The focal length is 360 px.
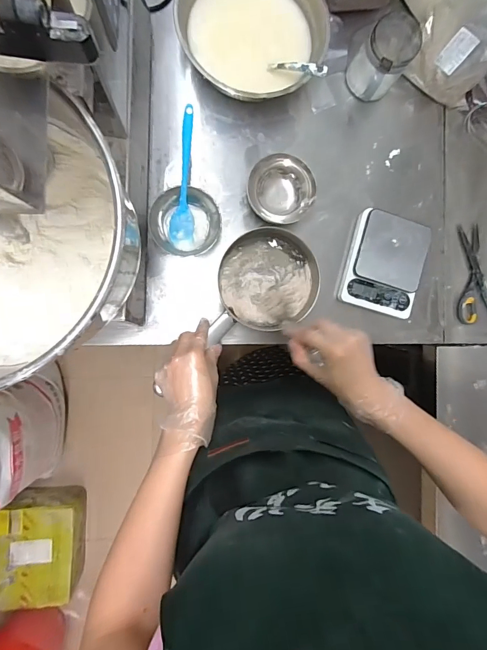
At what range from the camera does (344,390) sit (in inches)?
17.25

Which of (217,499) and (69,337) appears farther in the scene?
(217,499)

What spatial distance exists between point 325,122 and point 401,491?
0.754 meters

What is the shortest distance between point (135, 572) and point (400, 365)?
677mm

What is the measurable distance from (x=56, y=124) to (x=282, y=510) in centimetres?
46.3

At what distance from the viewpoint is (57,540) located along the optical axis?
1.294 meters

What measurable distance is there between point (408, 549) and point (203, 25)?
0.719 metres

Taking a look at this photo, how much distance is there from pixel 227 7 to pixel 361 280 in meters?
0.493

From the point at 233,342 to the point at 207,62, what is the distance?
0.465m

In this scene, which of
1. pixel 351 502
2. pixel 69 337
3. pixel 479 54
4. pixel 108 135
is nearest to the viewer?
pixel 69 337

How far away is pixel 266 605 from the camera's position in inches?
9.67

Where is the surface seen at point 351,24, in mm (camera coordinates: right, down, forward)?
(196, -548, 596)

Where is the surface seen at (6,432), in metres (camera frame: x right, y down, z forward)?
(-0.593, 0.261, 0.935)

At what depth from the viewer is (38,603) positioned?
1283mm

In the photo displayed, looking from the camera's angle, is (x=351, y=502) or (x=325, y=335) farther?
(x=325, y=335)

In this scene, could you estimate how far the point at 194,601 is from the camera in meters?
0.272

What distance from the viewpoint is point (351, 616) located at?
23.7 centimetres

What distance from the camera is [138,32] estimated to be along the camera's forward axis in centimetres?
50.2

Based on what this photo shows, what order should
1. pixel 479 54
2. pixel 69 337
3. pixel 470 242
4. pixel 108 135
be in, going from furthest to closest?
pixel 470 242 → pixel 479 54 → pixel 108 135 → pixel 69 337

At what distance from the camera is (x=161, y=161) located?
1.921 ft

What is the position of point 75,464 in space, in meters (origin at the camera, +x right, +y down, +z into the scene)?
(-0.604, 0.493, 1.349)

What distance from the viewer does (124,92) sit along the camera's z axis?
0.472 metres

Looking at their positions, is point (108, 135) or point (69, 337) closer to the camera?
point (69, 337)
